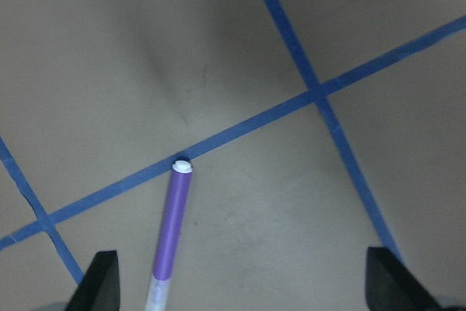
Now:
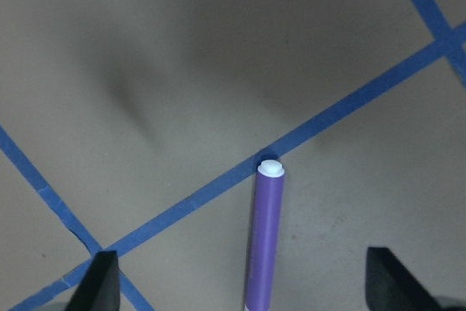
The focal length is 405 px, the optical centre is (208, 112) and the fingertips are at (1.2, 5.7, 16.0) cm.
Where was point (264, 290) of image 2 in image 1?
[167, 262]
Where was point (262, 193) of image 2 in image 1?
[173, 185]
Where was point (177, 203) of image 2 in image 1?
[109, 185]
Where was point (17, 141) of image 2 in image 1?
out of view
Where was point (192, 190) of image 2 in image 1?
[122, 176]
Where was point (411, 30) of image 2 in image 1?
[292, 80]
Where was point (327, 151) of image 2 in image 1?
[226, 159]
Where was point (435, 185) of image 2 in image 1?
[302, 196]
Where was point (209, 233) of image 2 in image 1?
[132, 212]
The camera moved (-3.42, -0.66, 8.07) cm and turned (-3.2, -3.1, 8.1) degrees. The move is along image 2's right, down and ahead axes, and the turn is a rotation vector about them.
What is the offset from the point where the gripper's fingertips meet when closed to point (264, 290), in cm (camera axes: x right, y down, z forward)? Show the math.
In image 1: (167, 262)
Lens distortion: small
With the camera's turn undone = (167, 262) rotated by (3.2, 3.1, -8.1) degrees = (209, 239)
Parallax in x = 209 − 264 = -55 px
Pixels from centre = 209 − 208 = 1 px
Depth = (focal length × move right − pixels from centre × move ahead) / parallax = (405 × (-3.42) − 1 × 8.07) / (-55) = (-1385.1 − 8.07) / (-55) = -1393.17 / (-55) = 25.3 cm
Right of the camera = (x − centre x) × depth / focal length = (264 − 208) × 25.3 / 405 = 3.5 cm
Down from the camera = (y − centre y) × depth / focal length = (290 − 112) × 25.3 / 405 = 11.1 cm
From the fingertips = (right, down, depth) − fingertips = (3.5, 11.1, 25.3) − (1.2, 5.7, 16.0) = (2.3, 5.4, 9.3) cm
Between the fingers? no
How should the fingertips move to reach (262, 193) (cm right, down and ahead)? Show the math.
In image 1: (173, 185)
Lens distortion: small
With the camera's turn undone = (173, 185) rotated by (3.2, 3.1, -8.1) degrees = (204, 164)
Parallax in x = 204 − 262 = -58 px
Pixels from centre = 204 − 208 = -4 px
Depth = (focal length × move right − pixels from centre × move ahead) / parallax = (405 × (-3.42) − (-4) × 8.07) / (-58) = (-1385.1 − (-32.28)) / (-58) = -1352.82 / (-58) = 23.3 cm
Right of the camera = (x − centre x) × depth / focal length = (262 − 208) × 23.3 / 405 = 3.1 cm
Down from the camera = (y − centre y) × depth / focal length = (193 − 112) × 23.3 / 405 = 4.7 cm
From the fingertips = (right, down, depth) − fingertips = (3.1, 4.7, 23.3) − (1.2, 5.7, 16.0) = (1.9, -1.0, 7.3) cm
Between the fingers? no
